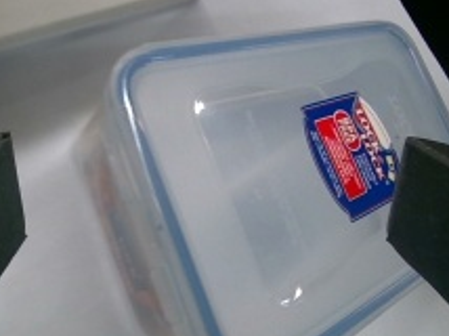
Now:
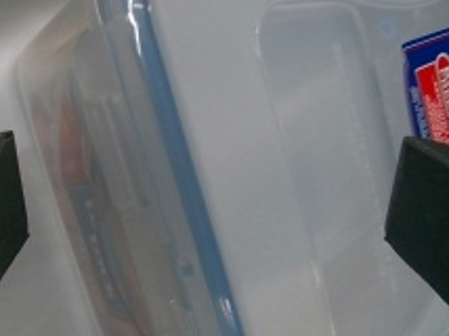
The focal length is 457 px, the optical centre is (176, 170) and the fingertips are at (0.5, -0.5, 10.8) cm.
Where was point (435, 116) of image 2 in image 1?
[335, 149]
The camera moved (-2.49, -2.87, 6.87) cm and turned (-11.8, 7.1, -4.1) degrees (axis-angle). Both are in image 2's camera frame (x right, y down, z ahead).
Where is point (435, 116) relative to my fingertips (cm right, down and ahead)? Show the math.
Same point in image 1: (335, 149)
Lens distortion: small
Corrected for the turn = (335, 149) rotated by (11.8, -7.1, 4.1) degrees = (282, 64)
Shift in x = 282 - 435 = -153 px
Pixels from centre = 282 - 176 = 106 px
Depth = (focal length * move right - pixels from centre * move ahead) / shift = (457 * (-2.49) - 106 * 6.87) / (-153) = (-1137.93 - 728.22) / (-153) = -1866.15 / (-153) = 12.2 cm
Right of the camera = (x - centre x) * depth / focal length = (435 - 176) * 12.2 / 457 = 6.9 cm
Down from the camera = (y - centre y) * depth / focal length = (116 - 170) * 12.2 / 457 = -1.4 cm
From the fingertips = (right, down, depth) - fingertips = (6.9, -1.4, 12.2) - (0.5, -0.5, 10.8) = (6.4, -0.9, 1.4) cm
Would the fingertips close on that exact spot? no
